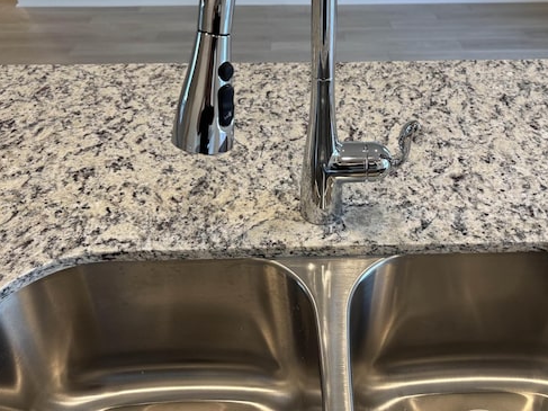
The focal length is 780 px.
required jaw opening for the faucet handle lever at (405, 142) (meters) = 0.02
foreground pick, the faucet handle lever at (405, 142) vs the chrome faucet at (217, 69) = chrome faucet
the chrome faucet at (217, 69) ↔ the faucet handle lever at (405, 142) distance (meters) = 0.30
